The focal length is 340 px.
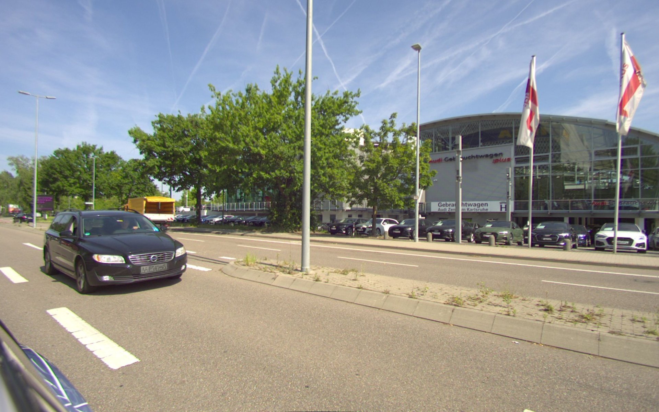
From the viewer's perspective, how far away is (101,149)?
6514cm

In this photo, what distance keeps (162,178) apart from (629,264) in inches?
1429

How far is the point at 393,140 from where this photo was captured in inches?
758

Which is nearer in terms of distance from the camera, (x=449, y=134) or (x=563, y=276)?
(x=563, y=276)

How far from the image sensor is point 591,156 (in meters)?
28.8

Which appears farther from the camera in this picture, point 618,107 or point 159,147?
point 159,147

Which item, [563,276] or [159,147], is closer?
[563,276]

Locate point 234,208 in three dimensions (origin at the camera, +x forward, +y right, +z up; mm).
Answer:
(60266, -15883, -639)

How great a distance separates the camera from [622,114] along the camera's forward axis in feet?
44.3

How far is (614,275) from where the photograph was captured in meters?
8.95

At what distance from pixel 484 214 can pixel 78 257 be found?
3483 cm

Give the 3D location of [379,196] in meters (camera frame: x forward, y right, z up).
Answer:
(19.52, 3.13, 0.48)

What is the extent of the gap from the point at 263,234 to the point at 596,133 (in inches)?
1209

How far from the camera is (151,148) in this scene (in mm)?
30218

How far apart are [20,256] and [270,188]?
707 inches

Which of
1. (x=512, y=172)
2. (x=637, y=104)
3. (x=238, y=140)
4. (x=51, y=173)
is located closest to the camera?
(x=637, y=104)

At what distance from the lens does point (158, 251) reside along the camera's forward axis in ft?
23.2

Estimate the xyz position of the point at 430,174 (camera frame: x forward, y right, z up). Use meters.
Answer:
(21.84, 6.76, 1.89)

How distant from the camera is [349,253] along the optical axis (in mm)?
13655

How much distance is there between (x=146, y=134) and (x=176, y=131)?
2522mm

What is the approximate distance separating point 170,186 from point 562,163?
38472 mm

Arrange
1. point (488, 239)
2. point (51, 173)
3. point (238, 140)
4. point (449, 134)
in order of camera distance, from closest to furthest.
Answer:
point (488, 239) → point (238, 140) → point (449, 134) → point (51, 173)

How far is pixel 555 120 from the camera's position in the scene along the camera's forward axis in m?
30.7
